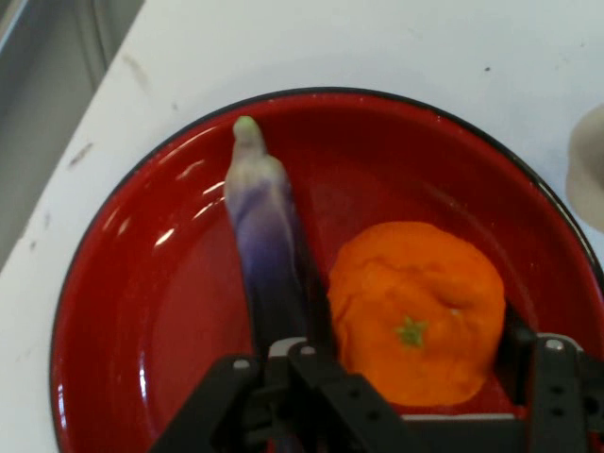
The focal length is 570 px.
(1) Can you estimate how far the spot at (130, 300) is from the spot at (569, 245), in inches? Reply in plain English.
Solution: That's roughly 8 inches.
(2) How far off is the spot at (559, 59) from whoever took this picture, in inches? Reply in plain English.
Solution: I'd estimate 11 inches.
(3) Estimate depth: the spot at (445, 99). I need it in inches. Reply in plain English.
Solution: 11 inches.
